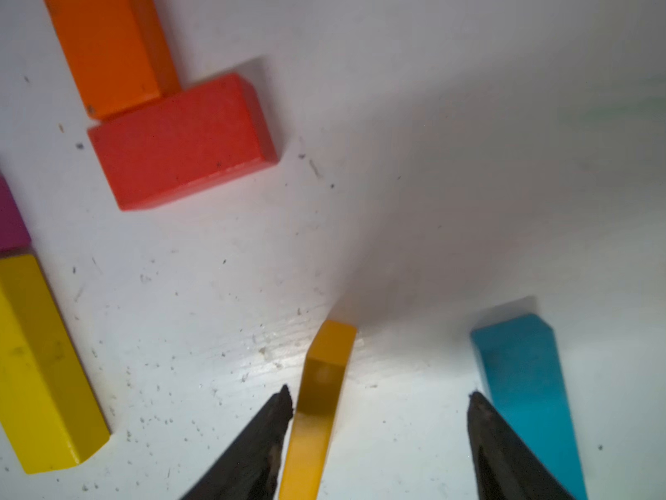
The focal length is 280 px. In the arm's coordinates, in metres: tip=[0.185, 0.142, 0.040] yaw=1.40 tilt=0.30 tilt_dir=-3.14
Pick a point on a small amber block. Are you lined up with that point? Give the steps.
Small amber block: pixel (320, 390)
Going straight down, the gripper lands at: (376, 353)
Gap right in the image ~ -0.018 m
Gap up in the image ~ 0.003 m
Image right, in the arm's axes = (cos(yaw), sin(yaw)) = (cos(1.40), sin(1.40)) = (0.170, 0.985)
Image up, in the arm's axes = (-sin(yaw), cos(yaw)) = (-0.985, 0.170)
Move = gap right * image right + gap up * image up = -0.018 * (0.170, 0.985) + 0.003 * (-0.985, 0.170) = (-0.006, -0.017) m
New position = tip + move = (0.185, 0.142) + (-0.006, -0.017) = (0.179, 0.125) m
Length of the move = sqrt((-0.006)**2 + (-0.017)**2) = 0.018 m
Lined up (within 0.02 m)? 0.018 < 0.02, so yes
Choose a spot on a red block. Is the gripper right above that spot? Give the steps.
Red block: pixel (180, 143)
Going straight down, the gripper lands at: (376, 353)
Gap right in the image ~ -0.070 m
Gap up in the image ~ 0.083 m
Image right, in the arm's axes = (cos(yaw), sin(yaw)) = (cos(1.40), sin(1.40)) = (0.170, 0.985)
Image up, in the arm's axes = (-sin(yaw), cos(yaw)) = (-0.985, 0.170)
Move = gap right * image right + gap up * image up = -0.070 * (0.170, 0.985) + 0.083 * (-0.985, 0.170) = (-0.094, -0.055) m
New position = tip + move = (0.185, 0.142) + (-0.094, -0.055) = (0.091, 0.087) m
Length of the move = sqrt((-0.094)**2 + (-0.055)**2) = 0.109 m
Lined up (within 0.02 m)? 0.109 >= 0.02, so no
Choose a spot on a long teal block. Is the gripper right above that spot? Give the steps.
Long teal block: pixel (526, 380)
Going straight down, the gripper lands at: (376, 353)
Gap right in the image ~ 0.061 m
Gap up in the image ~ -0.002 m
Image right, in the arm's axes = (cos(yaw), sin(yaw)) = (cos(1.40), sin(1.40)) = (0.170, 0.985)
Image up, in the arm's axes = (-sin(yaw), cos(yaw)) = (-0.985, 0.170)
Move = gap right * image right + gap up * image up = 0.061 * (0.170, 0.985) + (-0.002) * (-0.985, 0.170) = (0.012, 0.060) m
New position = tip + move = (0.185, 0.142) + (0.012, 0.060) = (0.197, 0.202) m
Length of the move = sqrt(0.012**2 + 0.060**2) = 0.061 m
Lined up (within 0.02 m)? 0.061 >= 0.02, so no
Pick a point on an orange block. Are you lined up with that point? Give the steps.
Orange block: pixel (111, 52)
Going straight down, the gripper lands at: (376, 353)
Gap right in the image ~ -0.092 m
Gap up in the image ~ 0.111 m
Image right, in the arm's axes = (cos(yaw), sin(yaw)) = (cos(1.40), sin(1.40)) = (0.170, 0.985)
Image up, in the arm's axes = (-sin(yaw), cos(yaw)) = (-0.985, 0.170)
Move = gap right * image right + gap up * image up = -0.092 * (0.170, 0.985) + 0.111 * (-0.985, 0.170) = (-0.125, -0.072) m
New position = tip + move = (0.185, 0.142) + (-0.125, -0.072) = (0.060, 0.070) m
Length of the move = sqrt((-0.125)**2 + (-0.072)**2) = 0.144 m
Lined up (within 0.02 m)? 0.144 >= 0.02, so no
